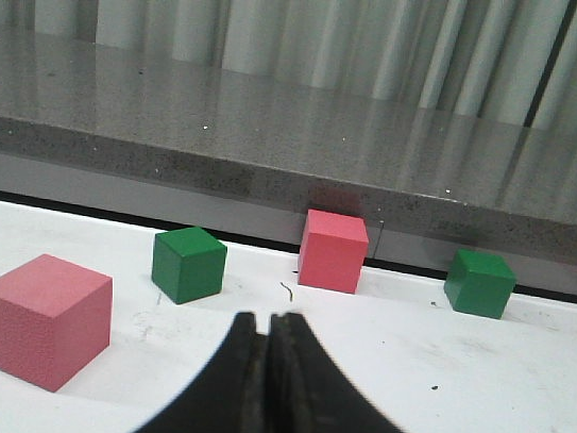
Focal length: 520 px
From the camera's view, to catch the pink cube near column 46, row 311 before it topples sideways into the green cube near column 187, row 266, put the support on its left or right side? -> right
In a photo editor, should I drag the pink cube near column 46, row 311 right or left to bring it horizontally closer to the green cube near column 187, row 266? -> right
